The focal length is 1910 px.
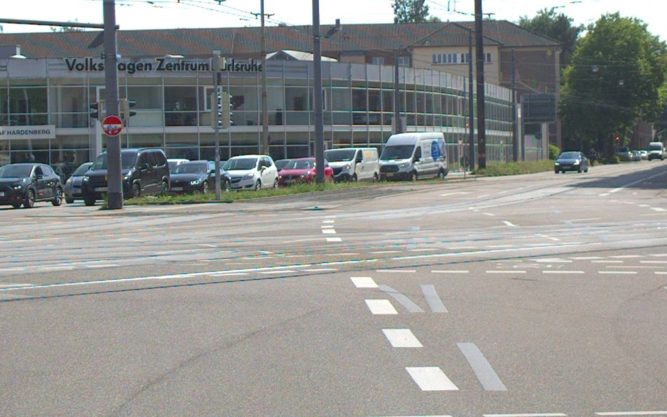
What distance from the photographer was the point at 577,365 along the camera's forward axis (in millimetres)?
14611

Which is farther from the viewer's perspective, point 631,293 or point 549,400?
point 631,293

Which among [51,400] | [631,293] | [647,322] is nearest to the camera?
[51,400]

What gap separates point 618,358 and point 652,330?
2414 mm

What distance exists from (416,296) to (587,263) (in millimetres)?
5452

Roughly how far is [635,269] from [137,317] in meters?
8.39

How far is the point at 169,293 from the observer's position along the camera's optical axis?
20.9 m

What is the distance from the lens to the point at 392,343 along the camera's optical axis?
53.5 ft

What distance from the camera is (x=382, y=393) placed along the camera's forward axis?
12959 mm

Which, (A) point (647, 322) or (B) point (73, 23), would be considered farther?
(B) point (73, 23)

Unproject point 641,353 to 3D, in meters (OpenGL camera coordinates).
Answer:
(2.47, -1.15, -15.49)

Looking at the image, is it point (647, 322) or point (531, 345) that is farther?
point (647, 322)

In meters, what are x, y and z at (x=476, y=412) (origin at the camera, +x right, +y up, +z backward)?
(0.89, -1.26, -11.97)

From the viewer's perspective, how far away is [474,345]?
52.8 feet

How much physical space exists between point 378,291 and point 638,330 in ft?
14.6

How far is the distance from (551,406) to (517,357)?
9.02ft

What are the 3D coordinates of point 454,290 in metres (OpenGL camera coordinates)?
(1.34, -0.91, -21.30)

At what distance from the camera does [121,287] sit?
71.4 feet

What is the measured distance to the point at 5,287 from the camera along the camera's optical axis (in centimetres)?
2227

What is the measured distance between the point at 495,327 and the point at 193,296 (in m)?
4.08

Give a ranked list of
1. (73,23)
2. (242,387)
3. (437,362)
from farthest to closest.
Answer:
(73,23), (437,362), (242,387)

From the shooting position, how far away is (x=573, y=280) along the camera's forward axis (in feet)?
74.7

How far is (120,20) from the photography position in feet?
182
